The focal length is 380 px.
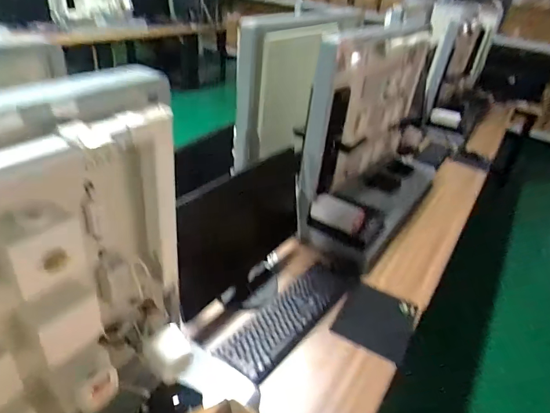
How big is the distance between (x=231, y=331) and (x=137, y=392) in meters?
0.290

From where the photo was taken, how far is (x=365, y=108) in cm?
147.3

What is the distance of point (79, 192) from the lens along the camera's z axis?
1.783ft

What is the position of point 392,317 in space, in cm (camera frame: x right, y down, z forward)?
(37.3, 35.3, 121.4)

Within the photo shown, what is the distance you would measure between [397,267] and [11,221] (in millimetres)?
1203

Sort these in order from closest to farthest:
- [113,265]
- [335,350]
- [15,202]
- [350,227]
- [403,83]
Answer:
[15,202], [113,265], [335,350], [350,227], [403,83]

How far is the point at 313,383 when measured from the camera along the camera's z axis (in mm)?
941

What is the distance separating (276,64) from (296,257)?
641 mm

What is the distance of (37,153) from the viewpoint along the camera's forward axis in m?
0.417

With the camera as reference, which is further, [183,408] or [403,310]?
[403,310]

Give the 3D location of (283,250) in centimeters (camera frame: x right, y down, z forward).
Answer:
(3.0, 15.0, 128.8)

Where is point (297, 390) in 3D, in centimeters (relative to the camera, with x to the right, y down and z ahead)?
(5.4, 44.7, 92.9)

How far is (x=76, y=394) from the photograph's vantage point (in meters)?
0.586

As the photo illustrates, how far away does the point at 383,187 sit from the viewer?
1769mm

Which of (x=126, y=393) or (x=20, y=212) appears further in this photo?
(x=126, y=393)

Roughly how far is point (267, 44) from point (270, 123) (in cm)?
25.9

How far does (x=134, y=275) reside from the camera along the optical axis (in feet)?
2.201

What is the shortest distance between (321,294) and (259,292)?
0.189 meters

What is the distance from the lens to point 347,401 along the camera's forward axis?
3.009ft

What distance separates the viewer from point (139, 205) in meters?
0.630

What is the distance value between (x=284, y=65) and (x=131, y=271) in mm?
859

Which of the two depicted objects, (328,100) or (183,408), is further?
(328,100)

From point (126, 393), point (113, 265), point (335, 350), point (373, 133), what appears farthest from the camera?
point (373, 133)
